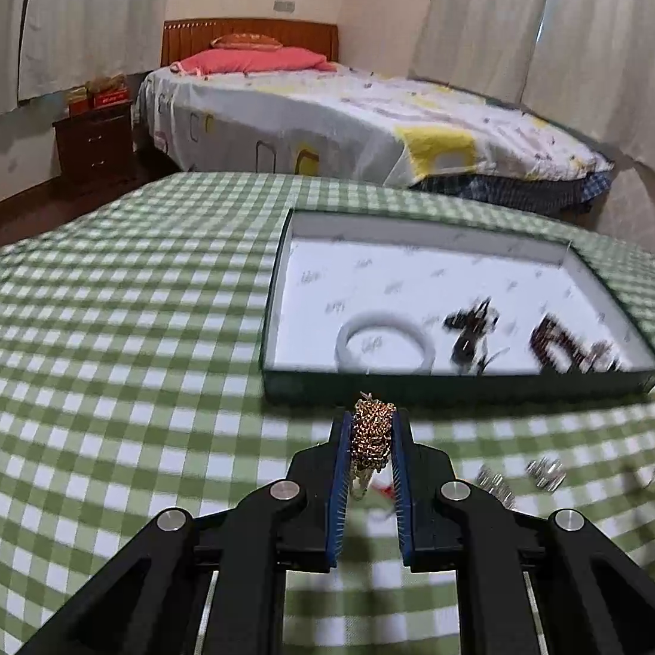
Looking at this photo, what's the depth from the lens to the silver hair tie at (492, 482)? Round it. 19 centimetres
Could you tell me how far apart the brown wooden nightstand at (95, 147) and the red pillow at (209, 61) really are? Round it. 77 centimetres
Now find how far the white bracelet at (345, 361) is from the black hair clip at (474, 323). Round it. 11 centimetres
